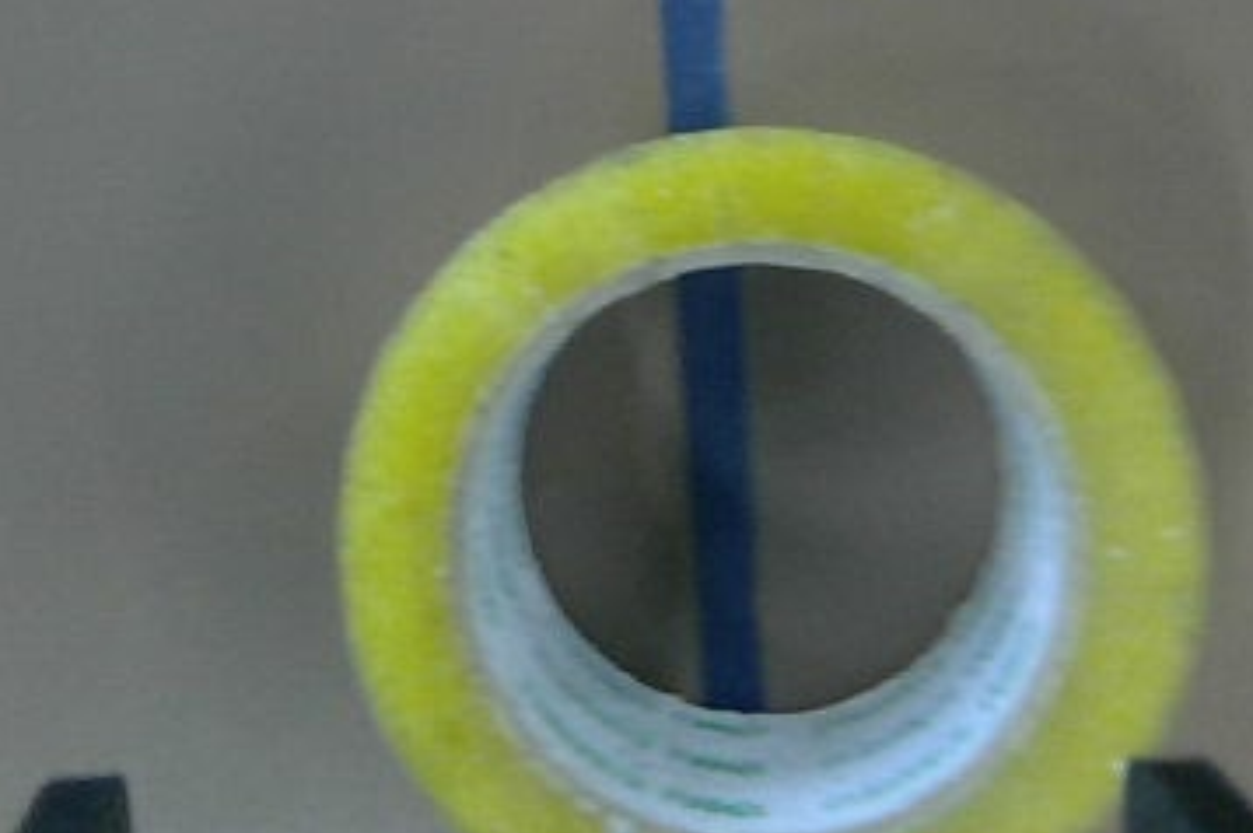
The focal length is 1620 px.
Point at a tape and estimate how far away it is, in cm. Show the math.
Position in the image: (852, 831)
Endpoints: (341, 549), (1202, 549)
Apparent span = 1202 - 341 = 861 px
Physical span: about 10.9 cm
Distance = focal length * physical span / apparent span = 1620 * 10.9 / 861 = 20.5 cm
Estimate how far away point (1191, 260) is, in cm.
24.3
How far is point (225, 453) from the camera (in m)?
0.27
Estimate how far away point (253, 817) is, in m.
0.27
